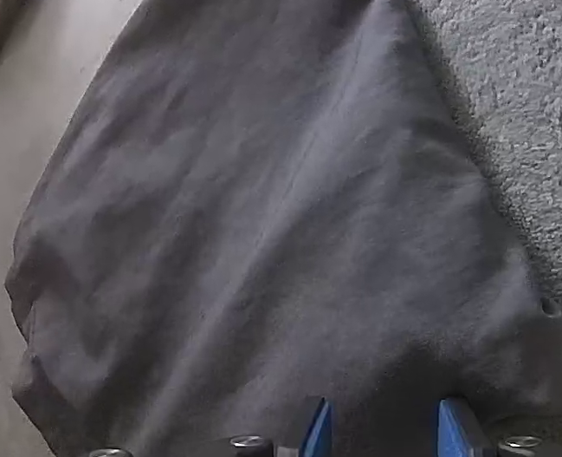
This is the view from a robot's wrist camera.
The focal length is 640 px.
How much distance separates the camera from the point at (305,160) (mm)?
The distance from the camera to the point at (305,160) is 207 millimeters.

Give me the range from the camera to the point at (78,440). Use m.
The distance between the lens and the point at (78,440) is 0.298 meters.

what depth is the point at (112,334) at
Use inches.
From the lens, the point at (112,334) is about 11.1 inches away.

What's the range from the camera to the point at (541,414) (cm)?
The depth of the point at (541,414) is 14.7 centimeters.

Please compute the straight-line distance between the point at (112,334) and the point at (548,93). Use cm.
A straight line from the point at (112,334) to the point at (548,93) would be 20.8 centimeters long.

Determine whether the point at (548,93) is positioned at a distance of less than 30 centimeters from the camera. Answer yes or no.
Yes.

